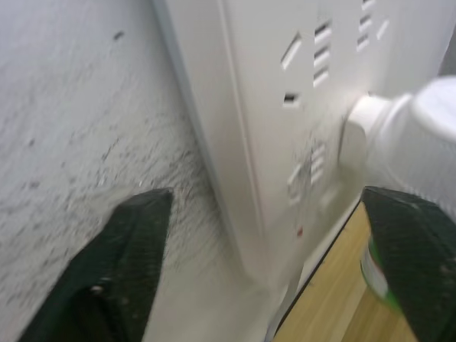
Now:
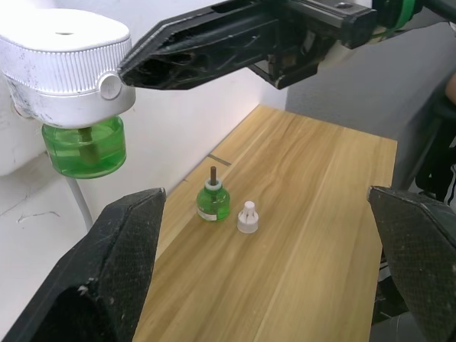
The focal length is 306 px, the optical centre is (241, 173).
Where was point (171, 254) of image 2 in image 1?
[353, 316]
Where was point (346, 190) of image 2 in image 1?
out of view
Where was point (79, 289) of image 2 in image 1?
on the gripper
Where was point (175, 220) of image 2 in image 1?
[348, 270]
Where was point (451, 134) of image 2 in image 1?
out of view
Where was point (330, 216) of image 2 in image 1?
out of view
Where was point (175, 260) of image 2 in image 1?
[361, 325]
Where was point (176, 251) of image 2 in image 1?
[359, 312]
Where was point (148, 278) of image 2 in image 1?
on the gripper
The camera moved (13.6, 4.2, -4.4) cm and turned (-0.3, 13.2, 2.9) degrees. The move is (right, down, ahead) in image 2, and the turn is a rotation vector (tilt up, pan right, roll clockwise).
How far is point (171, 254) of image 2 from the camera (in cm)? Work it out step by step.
In image 1: (353, 316)
Lens distortion: small
With the camera's turn undone = (353, 316) rotated by (0.3, -13.2, -2.9) degrees = (284, 302)
Shift in x = 284 - 171 = 113 px
Pixels from centre = 284 - 241 = 43 px
Depth = (focal length * move right - pixels from centre * move ahead) / shift = (306 * 13.6 - 43 * (-4.4)) / 113 = (4161.6 - (-189.2)) / 113 = 4350.8 / 113 = 38.5 cm
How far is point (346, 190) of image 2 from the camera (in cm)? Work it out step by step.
In image 1: out of view, so can't triangulate
Depth by eye ≈ 47.5 cm
